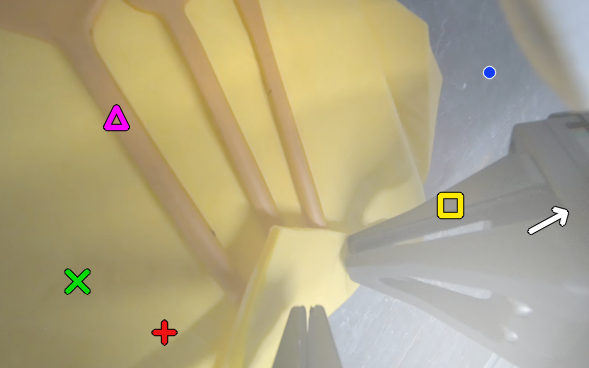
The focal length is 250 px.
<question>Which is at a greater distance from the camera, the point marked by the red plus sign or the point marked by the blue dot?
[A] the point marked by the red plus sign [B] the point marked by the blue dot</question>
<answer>B</answer>
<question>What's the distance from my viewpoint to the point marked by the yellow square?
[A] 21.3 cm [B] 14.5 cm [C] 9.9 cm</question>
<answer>C</answer>
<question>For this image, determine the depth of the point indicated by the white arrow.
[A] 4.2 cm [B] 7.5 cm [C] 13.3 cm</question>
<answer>B</answer>
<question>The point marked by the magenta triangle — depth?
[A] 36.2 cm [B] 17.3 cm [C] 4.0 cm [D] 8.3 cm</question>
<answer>D</answer>
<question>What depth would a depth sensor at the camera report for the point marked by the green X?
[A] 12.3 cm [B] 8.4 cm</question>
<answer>B</answer>
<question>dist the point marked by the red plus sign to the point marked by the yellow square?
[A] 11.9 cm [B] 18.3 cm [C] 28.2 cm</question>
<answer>A</answer>
